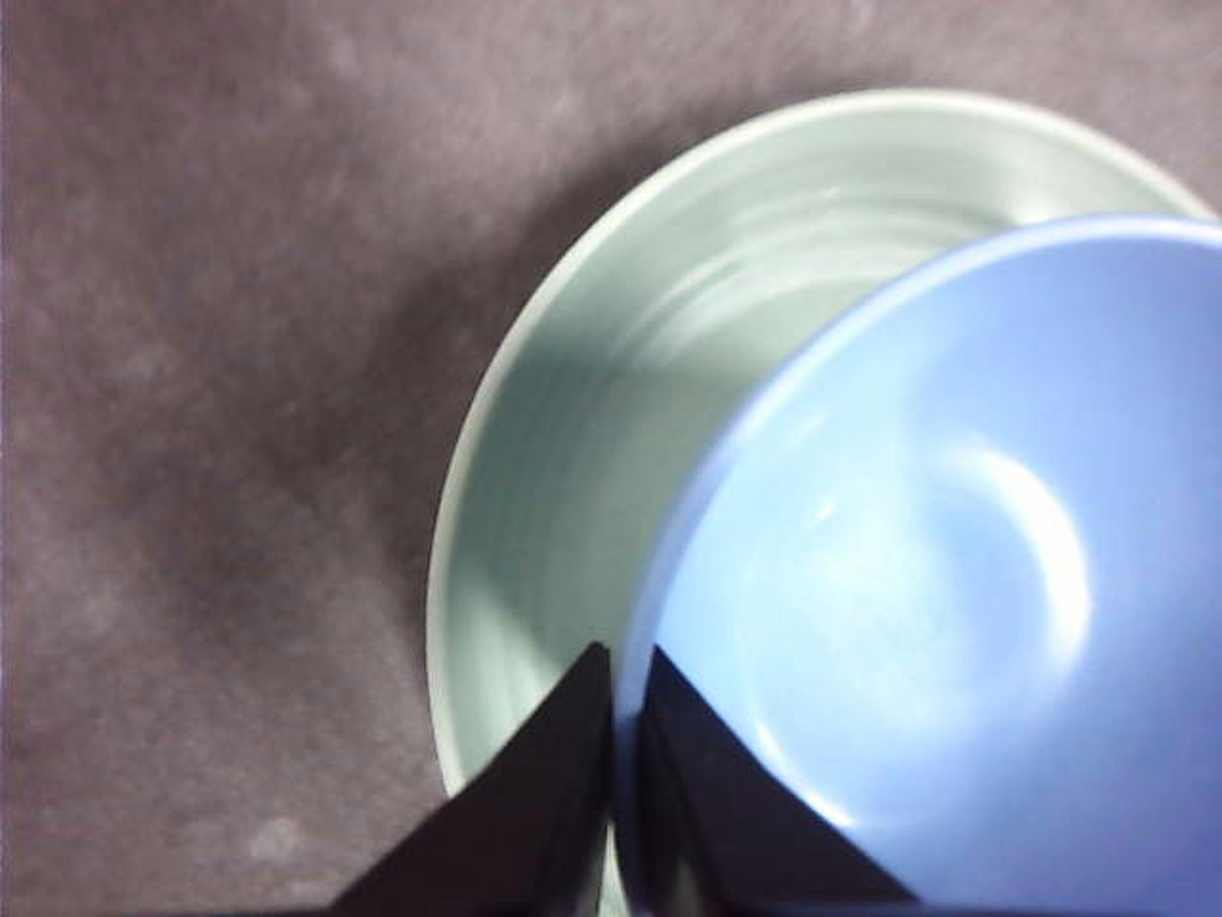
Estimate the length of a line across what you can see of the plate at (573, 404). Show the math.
Real size ≈ 14.8 cm
Opposite edges: (428, 578), (1041, 113)
Apparent size = √((1041 − 428)² + (578 − 113)²) = 769 px
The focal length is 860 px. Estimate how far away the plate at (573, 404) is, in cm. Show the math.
Distance = focal length × real size / apparent size = 860 × 14.8 / 769 = 16.6 cm
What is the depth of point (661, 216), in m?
0.159
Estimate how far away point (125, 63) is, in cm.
16.2
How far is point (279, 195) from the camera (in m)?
0.166
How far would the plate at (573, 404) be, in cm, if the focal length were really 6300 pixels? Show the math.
Distance = focal length × real size / apparent size = 6300 × 14.8 / 769 = 121.2 cm
